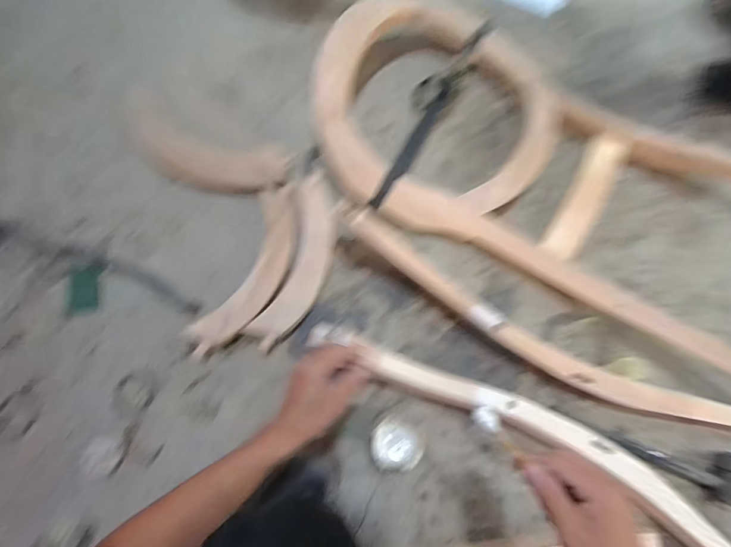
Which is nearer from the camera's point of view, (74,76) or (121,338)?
(121,338)

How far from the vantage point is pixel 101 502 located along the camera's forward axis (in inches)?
22.50

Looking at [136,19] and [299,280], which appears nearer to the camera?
[299,280]

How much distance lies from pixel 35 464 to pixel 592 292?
1030 mm

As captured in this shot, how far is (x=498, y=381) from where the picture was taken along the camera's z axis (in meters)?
0.648

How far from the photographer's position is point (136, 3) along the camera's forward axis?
796 millimetres

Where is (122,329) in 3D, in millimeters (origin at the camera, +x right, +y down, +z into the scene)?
(-438, 100, 640)

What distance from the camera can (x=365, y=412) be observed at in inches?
24.64

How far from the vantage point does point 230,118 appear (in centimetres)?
68.5

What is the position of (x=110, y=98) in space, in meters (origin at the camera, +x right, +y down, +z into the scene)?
(-0.527, -0.361, 0.735)

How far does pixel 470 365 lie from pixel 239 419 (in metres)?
0.424

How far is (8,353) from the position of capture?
650mm

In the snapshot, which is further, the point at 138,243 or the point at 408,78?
the point at 408,78

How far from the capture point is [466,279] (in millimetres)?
681

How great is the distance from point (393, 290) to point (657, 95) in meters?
0.791

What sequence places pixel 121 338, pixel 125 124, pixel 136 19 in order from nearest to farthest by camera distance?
pixel 121 338 → pixel 125 124 → pixel 136 19

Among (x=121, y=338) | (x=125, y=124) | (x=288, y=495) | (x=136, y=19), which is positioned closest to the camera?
(x=288, y=495)

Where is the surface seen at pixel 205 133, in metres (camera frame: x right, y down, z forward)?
(-0.301, -0.263, 0.666)

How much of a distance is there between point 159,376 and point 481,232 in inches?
25.20

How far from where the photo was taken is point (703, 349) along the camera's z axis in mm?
659

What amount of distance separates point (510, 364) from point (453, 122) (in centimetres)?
50.2

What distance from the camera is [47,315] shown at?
0.717m

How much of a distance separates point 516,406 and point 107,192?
0.873 metres
